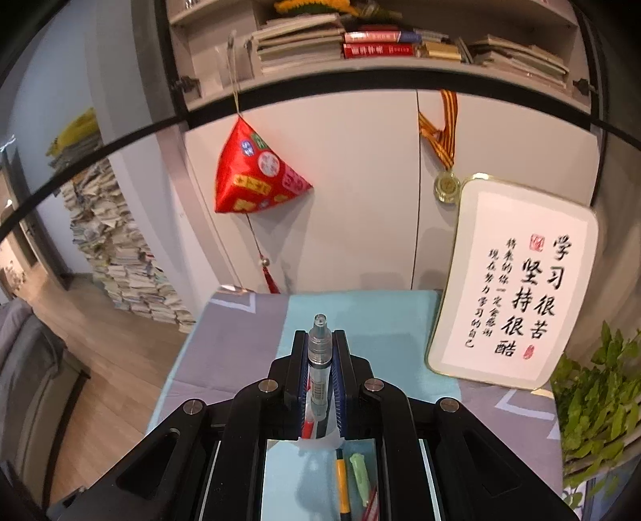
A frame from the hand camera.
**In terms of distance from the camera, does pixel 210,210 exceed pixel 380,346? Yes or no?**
yes

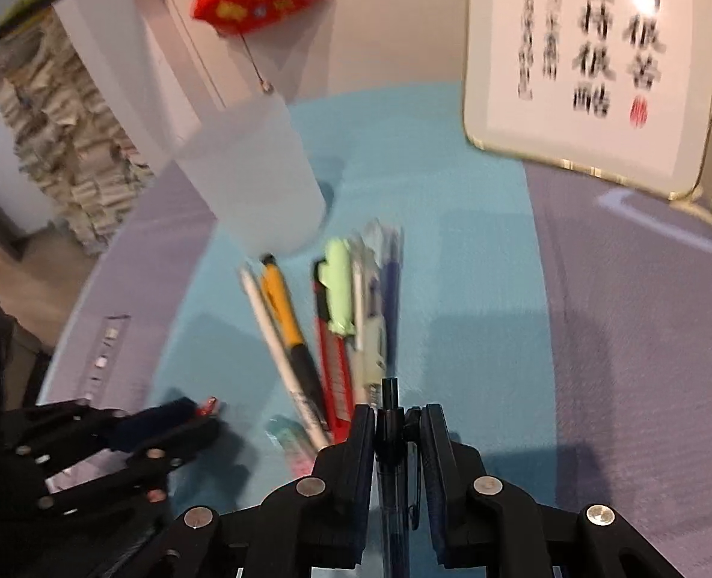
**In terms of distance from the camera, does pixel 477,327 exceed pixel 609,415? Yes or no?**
yes

